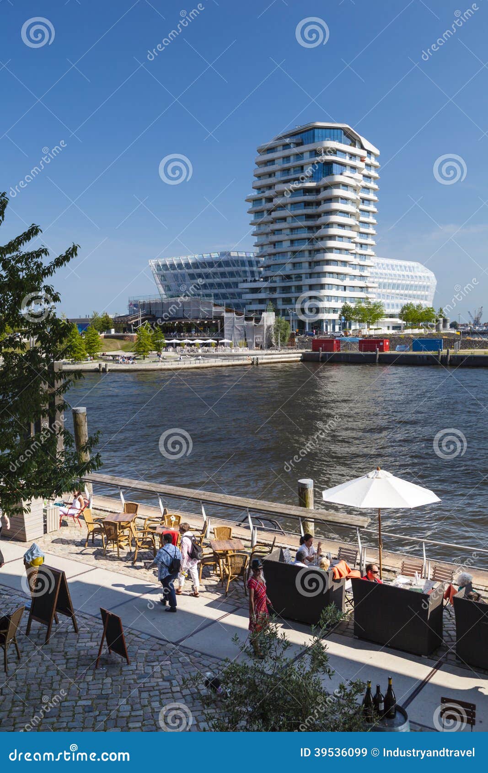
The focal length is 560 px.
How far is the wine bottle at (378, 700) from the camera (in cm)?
555.9
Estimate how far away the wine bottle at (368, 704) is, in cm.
542.6
